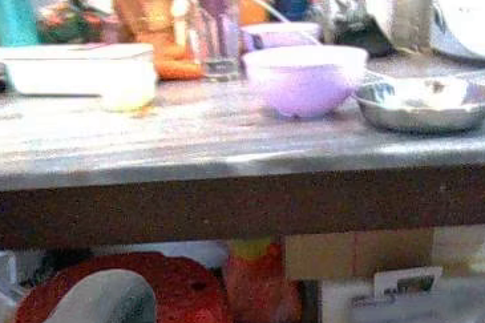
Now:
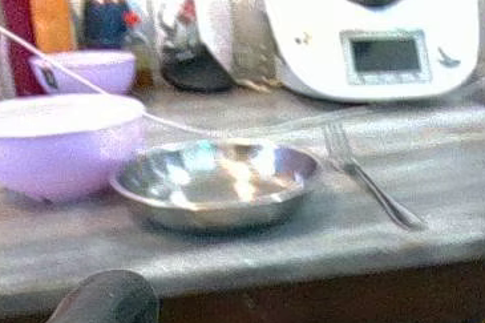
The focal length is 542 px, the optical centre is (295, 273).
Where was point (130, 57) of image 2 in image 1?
[316, 26]
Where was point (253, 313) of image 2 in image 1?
[448, 191]
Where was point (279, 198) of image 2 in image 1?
[472, 109]
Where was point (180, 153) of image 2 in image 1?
[393, 85]
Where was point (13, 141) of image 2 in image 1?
[293, 69]
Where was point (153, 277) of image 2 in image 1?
[395, 153]
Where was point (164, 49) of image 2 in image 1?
[336, 22]
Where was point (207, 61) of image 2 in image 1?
[375, 31]
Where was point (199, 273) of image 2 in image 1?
[425, 152]
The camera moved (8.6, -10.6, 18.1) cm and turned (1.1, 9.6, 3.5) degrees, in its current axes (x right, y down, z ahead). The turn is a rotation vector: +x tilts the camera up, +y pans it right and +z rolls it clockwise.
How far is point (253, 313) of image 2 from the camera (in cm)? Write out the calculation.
Match in image 1: (448, 191)
Lens distortion: small
With the camera's turn undone = (448, 191) rotated by (-1.1, -9.6, -3.5) degrees = (349, 198)
Shift in y = 198 − 313 = -115 px
Pixels from centre = 198 − 273 = -75 px
Depth = (focal length × move down − pixels from centre × move ahead) ÷ shift = (542 × (-10.6) − (-75) × 18.1) ÷ (-115) = (-5745.2 − (-1357.5)) ÷ (-115) = -4387.7 ÷ (-115) = 38.2 cm
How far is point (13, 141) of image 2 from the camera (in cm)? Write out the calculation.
Match in image 1: (293, 69)
Lens distortion: small
With the camera's turn undone = (293, 69) rotated by (-1.1, -9.6, -3.5) degrees = (189, 81)
Shift in x = 189 − 13 = 176 px
Pixels from centre = 189 − 295 = -106 px
Depth = (focal length × move right − pixels from centre × move ahead) ÷ shift = (542 × 8.6 − (-106) × 18.1) ÷ 176 = (4661.2 − (-1918.6)) ÷ 176 = 6579.8 ÷ 176 = 37.4 cm
